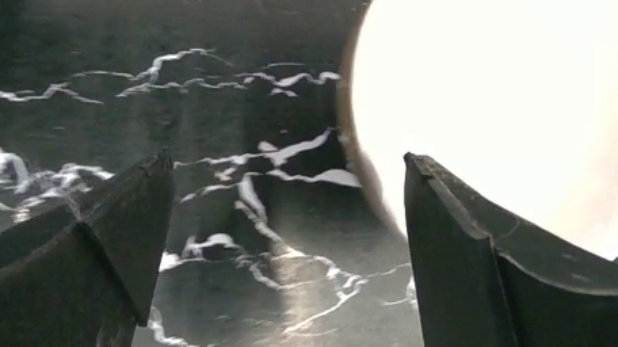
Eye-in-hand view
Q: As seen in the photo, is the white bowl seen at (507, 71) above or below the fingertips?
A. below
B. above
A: B.
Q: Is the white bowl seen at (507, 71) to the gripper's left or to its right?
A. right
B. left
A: A.
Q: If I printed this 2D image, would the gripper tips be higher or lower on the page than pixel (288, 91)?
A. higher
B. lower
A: B.
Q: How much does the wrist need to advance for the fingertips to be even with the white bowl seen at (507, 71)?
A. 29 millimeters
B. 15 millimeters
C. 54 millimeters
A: C.
